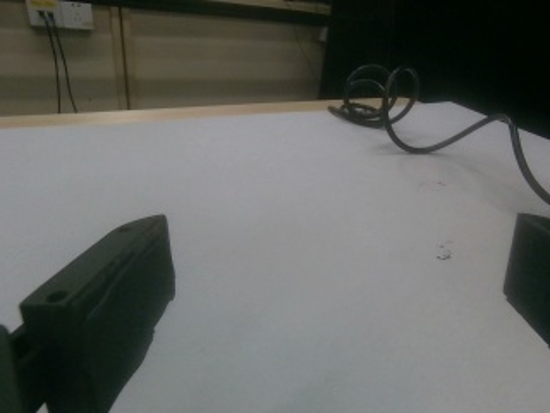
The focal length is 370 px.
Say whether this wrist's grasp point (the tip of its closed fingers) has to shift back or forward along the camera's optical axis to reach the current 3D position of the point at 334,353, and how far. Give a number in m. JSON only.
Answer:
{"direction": "forward", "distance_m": 0.072}

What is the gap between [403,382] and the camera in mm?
173

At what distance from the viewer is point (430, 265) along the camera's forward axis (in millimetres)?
252

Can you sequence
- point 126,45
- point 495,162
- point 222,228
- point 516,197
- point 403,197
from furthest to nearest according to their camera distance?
point 126,45, point 495,162, point 516,197, point 403,197, point 222,228

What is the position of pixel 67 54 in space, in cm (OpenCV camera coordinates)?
(-69.1, -51.1, 128.9)

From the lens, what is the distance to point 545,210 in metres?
0.342

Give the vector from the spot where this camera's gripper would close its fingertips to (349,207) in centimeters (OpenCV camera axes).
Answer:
(4.4, -0.6, 19.6)

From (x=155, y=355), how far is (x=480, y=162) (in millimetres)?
412

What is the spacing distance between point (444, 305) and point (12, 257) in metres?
0.253

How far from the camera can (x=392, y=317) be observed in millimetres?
207

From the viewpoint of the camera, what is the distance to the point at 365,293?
0.222 metres

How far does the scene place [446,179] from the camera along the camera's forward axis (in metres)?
0.376

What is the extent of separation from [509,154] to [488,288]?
31.2 centimetres

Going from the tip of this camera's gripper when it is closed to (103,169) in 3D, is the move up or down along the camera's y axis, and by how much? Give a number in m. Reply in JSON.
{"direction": "up", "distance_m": 0.037}

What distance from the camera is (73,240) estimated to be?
0.238 m

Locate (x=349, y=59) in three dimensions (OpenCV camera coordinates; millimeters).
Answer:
(280, -547, 1364)

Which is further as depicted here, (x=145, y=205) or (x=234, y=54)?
(x=234, y=54)

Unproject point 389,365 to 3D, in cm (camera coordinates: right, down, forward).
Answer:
(5.7, 7.9, 18.0)

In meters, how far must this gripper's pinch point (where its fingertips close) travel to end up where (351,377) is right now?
0.098

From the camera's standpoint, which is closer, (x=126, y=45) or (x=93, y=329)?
(x=93, y=329)

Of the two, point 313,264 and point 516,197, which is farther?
point 516,197

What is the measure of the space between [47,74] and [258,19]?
31.20 inches

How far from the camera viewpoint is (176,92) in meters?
1.529

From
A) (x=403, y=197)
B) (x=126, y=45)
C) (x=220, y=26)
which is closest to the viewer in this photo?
(x=403, y=197)

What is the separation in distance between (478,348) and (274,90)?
1670mm

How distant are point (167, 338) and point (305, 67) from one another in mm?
1742

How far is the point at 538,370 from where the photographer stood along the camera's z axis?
0.185 metres
